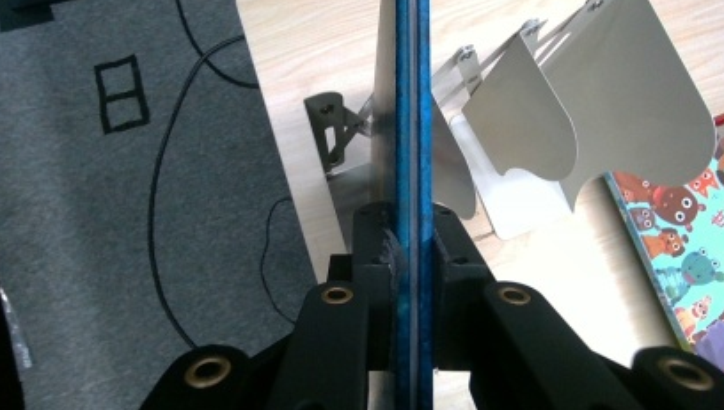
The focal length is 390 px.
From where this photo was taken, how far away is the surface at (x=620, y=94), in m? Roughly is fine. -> 0.28 meters
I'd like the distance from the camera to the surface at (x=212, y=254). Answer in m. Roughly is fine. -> 0.99 meters
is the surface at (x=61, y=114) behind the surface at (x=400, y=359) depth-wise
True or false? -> True
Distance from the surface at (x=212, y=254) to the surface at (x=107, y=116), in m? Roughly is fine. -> 0.48 meters
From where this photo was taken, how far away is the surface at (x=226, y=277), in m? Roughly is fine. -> 0.99 meters
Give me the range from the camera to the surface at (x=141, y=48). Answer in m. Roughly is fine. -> 1.07 meters
